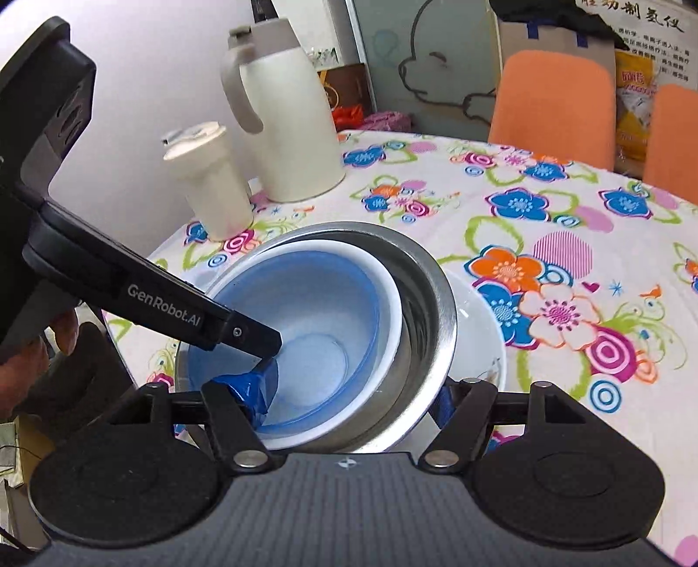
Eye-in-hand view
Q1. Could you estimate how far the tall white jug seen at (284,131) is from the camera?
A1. 398 millimetres

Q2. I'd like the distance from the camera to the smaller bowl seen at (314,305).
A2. 171 millimetres

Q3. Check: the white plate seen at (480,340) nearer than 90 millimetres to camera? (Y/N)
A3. N

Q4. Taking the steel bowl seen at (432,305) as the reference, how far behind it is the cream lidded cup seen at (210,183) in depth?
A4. 248 millimetres

